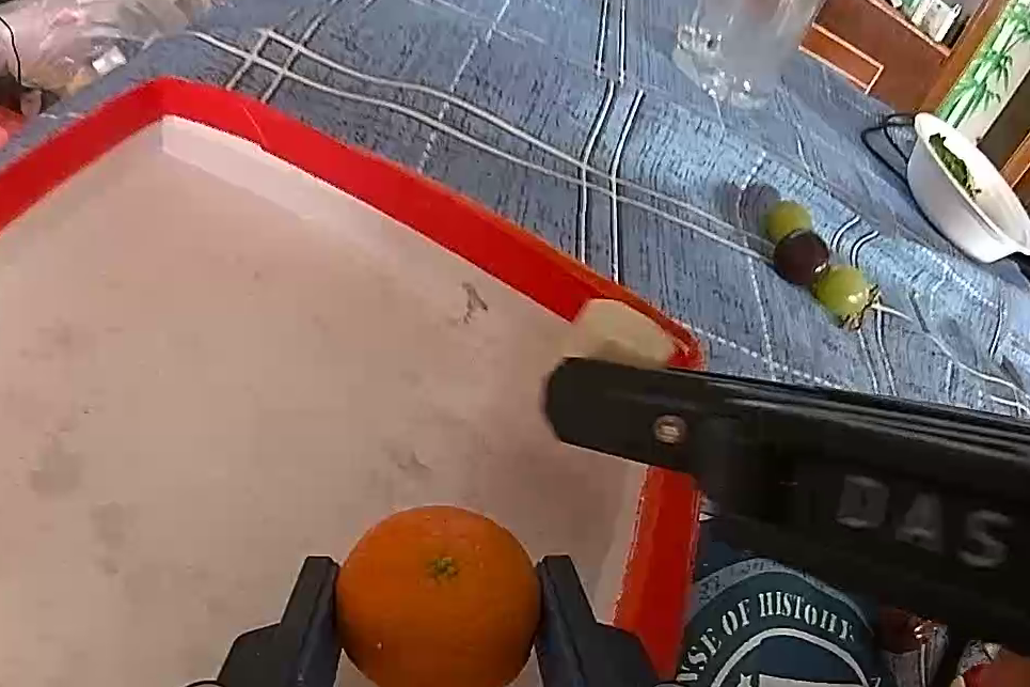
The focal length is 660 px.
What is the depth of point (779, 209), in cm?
28.4
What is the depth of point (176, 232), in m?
0.18
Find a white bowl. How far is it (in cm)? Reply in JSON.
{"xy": [987, 227], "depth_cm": 34.6}
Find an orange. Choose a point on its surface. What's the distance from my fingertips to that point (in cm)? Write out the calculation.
Where the fingertips would meet: pixel (434, 575), depth ≈ 13.1 cm
Orange: pixel (436, 589), depth ≈ 9.9 cm
Ahead = object depth - fingertip depth = 9.9 - 13.1 = -3.2 cm
Right of the fingertips ≈ 0.0 cm
Down from the fingertips ≈ -0.6 cm
Straight-line distance = sqrt(ahead^2 + right^2 + down^2) = sqrt((-3.2)^2 + 0.0^2 + (-0.6)^2) = 3.3 cm
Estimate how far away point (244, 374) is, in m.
0.16
